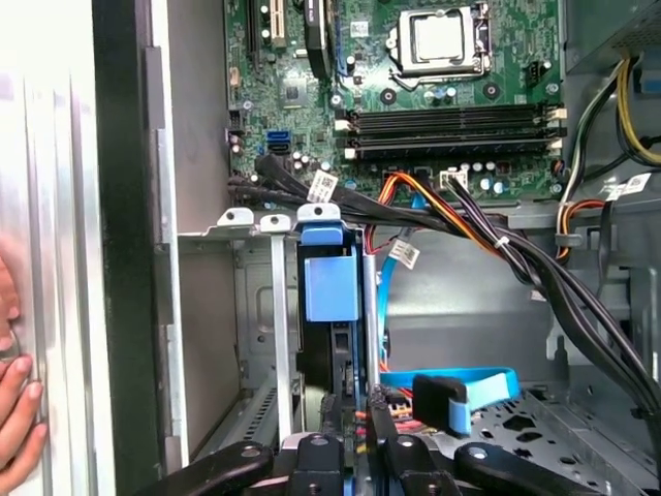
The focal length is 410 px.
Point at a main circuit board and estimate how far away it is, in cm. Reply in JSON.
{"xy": [279, 100], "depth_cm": 30.7}
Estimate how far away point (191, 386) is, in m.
0.218
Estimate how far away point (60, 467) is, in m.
0.341
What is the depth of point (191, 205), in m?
0.226
